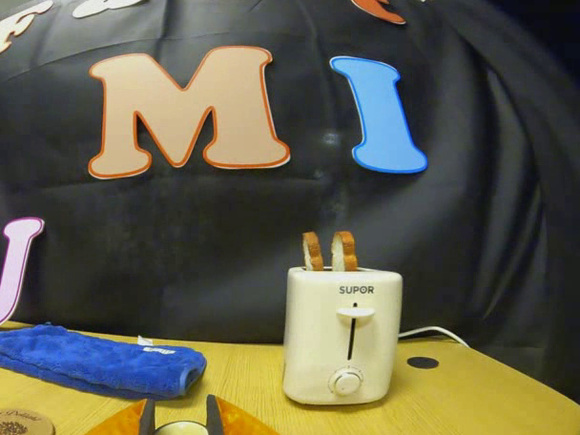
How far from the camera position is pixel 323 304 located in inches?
12.49

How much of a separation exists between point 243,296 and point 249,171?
0.942ft

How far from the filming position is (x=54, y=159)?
0.549m

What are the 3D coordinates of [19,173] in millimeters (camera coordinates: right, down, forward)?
(-645, -168, 538)

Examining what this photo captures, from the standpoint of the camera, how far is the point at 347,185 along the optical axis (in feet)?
2.090

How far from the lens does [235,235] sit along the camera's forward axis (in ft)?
1.982

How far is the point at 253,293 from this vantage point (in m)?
0.602

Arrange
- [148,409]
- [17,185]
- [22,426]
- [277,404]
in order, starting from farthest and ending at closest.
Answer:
[17,185] > [277,404] > [22,426] > [148,409]

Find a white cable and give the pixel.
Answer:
[449, 333]

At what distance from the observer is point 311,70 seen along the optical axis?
639 millimetres

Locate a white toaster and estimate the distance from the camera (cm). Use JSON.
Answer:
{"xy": [341, 333], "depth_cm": 30.6}

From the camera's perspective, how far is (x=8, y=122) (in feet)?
1.750

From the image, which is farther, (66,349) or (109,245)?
(109,245)

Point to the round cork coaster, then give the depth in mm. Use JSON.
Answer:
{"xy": [9, 431], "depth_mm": 117}

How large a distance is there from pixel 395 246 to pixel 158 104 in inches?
23.11

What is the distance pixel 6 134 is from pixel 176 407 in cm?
85.6

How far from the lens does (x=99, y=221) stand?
56.2cm

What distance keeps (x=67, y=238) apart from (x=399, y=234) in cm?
73.2

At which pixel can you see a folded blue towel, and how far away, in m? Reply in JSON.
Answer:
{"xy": [93, 360], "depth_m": 0.295}

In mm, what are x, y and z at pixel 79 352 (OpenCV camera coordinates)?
(-287, 213, 312)

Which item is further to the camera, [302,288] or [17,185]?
[17,185]
